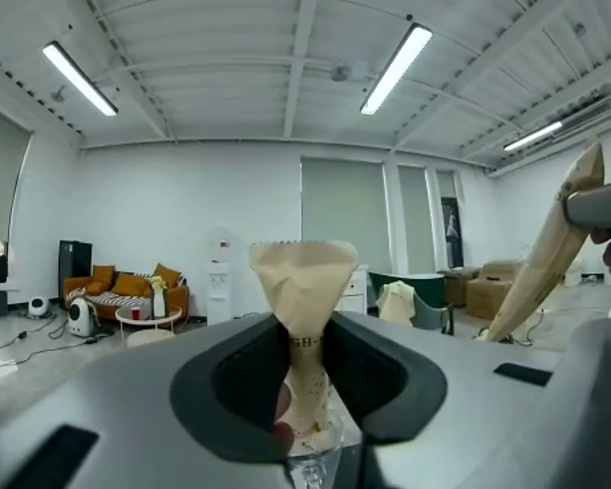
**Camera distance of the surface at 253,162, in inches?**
About 110.6 in.

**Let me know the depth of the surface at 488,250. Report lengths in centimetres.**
The surface at 488,250 sits about 360.3 cm away.

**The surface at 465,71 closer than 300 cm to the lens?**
yes

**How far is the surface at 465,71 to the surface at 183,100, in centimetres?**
That's roughly 340.8 cm.

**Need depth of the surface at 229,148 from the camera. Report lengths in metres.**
Estimated at 2.745 m.

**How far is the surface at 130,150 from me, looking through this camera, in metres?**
2.441 m.

